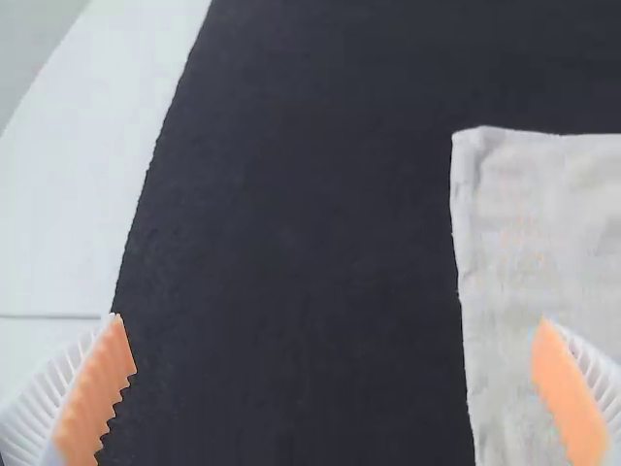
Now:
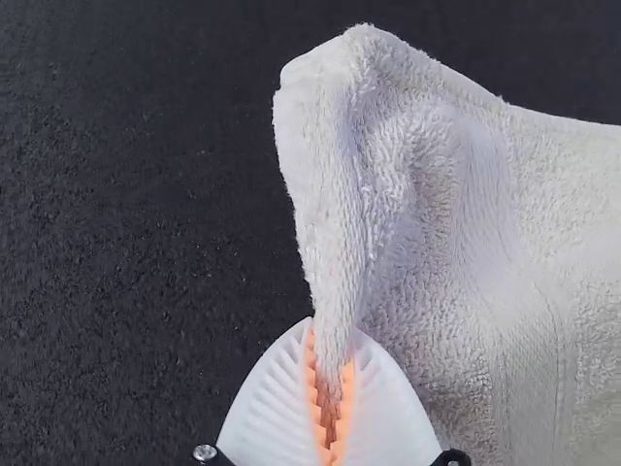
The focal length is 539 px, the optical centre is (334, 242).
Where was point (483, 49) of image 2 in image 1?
[578, 121]
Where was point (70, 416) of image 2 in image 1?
[379, 236]
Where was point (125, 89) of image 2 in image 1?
[416, 118]
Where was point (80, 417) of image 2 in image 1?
[384, 237]
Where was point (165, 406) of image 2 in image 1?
[429, 235]
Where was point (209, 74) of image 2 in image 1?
[455, 118]
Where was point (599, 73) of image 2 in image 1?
out of view
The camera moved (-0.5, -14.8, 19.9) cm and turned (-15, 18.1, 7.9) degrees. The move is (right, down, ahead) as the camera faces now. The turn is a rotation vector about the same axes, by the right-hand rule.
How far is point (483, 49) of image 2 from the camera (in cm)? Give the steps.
Same point in image 1: (578, 121)
Lens distortion: too large to triangulate
Depth by eye ≈ 19.9 cm
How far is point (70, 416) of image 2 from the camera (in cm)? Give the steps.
Same point in image 1: (379, 236)
Lens distortion: too large to triangulate
Depth by eye ≈ 14.1 cm
